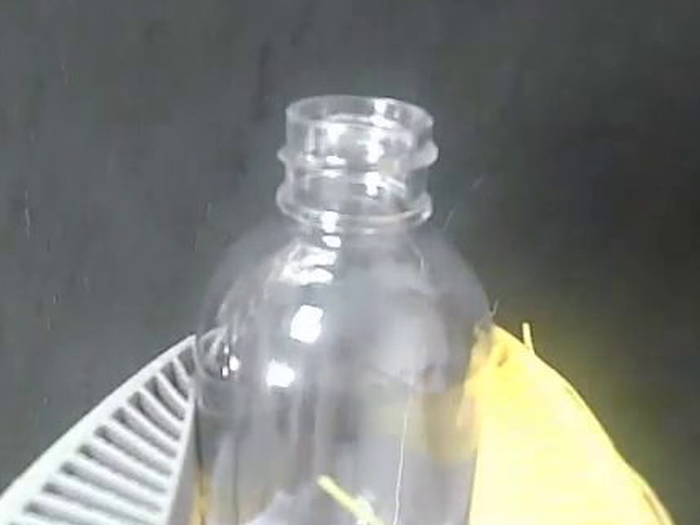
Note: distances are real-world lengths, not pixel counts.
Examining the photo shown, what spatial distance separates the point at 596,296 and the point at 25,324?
0.598 ft

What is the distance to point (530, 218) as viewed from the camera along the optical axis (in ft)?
0.640

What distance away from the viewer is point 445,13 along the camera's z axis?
192mm

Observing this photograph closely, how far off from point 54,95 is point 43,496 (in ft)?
0.562

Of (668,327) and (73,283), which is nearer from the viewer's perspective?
(668,327)

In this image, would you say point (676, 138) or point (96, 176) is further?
point (96, 176)

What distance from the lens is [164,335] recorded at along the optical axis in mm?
232

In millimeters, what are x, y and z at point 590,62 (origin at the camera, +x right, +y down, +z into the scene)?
(60, -50, 185)

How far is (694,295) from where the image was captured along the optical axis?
0.614 ft

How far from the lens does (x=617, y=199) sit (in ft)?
0.618

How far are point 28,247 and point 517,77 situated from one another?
164 mm

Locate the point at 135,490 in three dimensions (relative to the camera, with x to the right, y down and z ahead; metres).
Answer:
(-0.027, 0.029, 0.094)

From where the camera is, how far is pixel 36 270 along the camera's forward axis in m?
0.243

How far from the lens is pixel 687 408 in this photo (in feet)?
0.629

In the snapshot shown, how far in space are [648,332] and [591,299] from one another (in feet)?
0.052

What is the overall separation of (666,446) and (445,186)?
8.8cm

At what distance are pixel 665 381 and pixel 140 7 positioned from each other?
0.180 m

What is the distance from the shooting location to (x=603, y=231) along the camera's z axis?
19.1 centimetres

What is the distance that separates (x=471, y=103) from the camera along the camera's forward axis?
0.194 m

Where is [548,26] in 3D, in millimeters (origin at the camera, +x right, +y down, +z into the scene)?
(50, -59, 186)

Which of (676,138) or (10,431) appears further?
(10,431)
